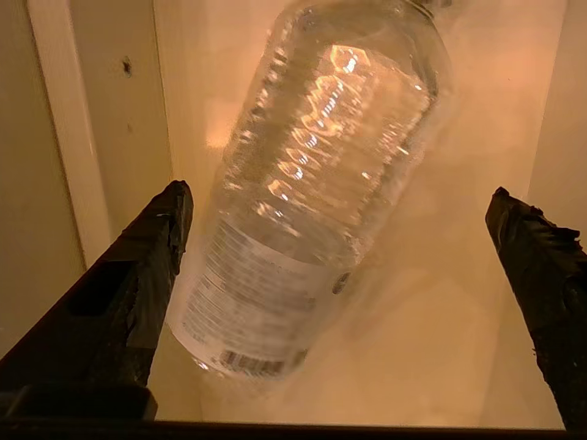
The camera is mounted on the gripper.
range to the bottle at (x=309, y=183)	139 mm
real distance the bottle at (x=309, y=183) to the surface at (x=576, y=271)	83 mm
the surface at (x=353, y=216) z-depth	144 mm
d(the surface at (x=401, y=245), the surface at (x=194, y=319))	117 mm
